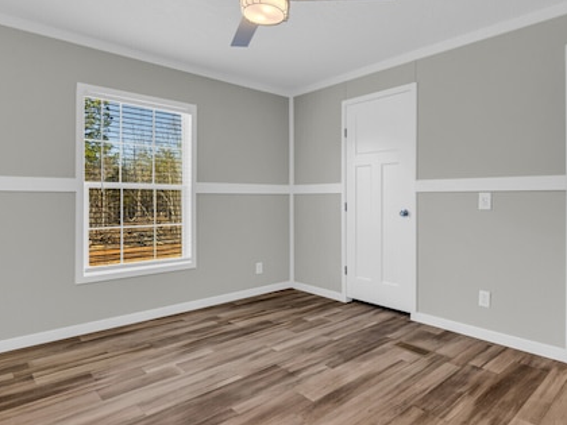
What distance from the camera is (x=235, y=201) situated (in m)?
4.35

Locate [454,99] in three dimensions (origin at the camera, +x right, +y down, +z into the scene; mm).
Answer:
(1512, -1003, 3118)

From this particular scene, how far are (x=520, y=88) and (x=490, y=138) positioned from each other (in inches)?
16.8

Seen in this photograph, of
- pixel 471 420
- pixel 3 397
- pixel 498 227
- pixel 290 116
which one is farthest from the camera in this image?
pixel 290 116

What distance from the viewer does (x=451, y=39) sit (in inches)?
121

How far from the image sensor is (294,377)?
8.26 feet

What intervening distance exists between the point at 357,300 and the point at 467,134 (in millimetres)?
2139

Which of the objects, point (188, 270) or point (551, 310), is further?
point (188, 270)

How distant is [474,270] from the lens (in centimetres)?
303

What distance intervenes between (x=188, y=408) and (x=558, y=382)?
2289 mm

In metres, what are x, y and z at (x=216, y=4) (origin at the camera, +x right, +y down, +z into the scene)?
(-0.47, -1.50, 2.66)

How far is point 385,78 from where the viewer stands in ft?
12.1

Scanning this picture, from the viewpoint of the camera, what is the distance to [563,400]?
209 cm

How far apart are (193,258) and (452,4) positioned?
3.29 meters

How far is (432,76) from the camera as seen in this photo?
10.7ft

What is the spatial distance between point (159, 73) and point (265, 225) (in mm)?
2029

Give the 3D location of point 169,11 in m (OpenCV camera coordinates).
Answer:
(-0.84, -1.51, 2.80)

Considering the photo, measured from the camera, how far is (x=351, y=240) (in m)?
4.15

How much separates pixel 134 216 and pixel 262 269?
1.60 metres

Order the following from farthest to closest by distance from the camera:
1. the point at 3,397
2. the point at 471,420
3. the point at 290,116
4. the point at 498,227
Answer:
the point at 290,116
the point at 498,227
the point at 3,397
the point at 471,420

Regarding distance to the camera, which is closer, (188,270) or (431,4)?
(431,4)

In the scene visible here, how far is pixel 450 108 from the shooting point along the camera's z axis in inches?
124

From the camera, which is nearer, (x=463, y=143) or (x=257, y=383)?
(x=257, y=383)
